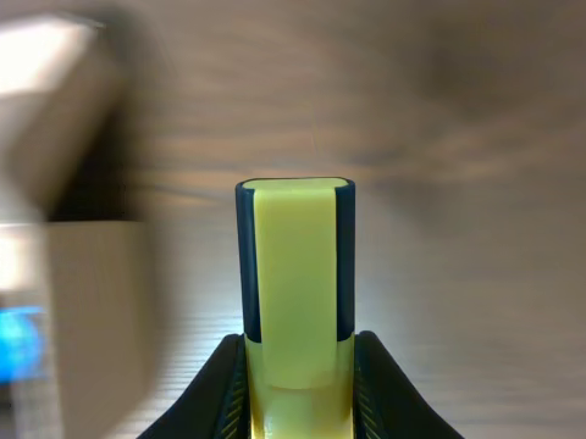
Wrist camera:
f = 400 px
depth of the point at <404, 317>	10.5 in
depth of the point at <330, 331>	3.1 in
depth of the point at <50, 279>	8.2 in
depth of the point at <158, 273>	11.8 in
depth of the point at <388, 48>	10.5 in
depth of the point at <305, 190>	2.9 in
